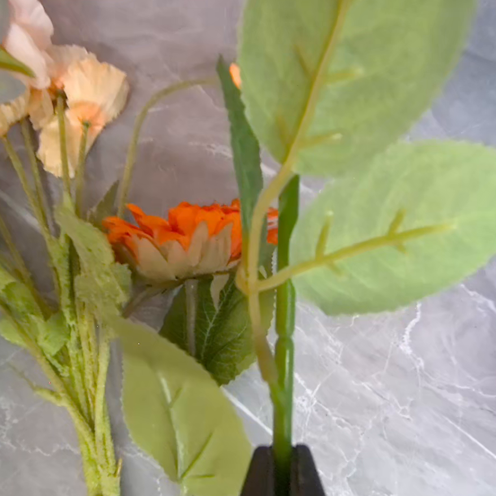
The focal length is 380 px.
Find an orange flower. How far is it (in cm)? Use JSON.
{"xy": [185, 246], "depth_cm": 16.9}
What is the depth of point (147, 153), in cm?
25.1
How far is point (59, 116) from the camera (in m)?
0.234
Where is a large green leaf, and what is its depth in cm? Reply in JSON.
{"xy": [361, 0], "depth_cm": 6.3}
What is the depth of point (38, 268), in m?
0.230
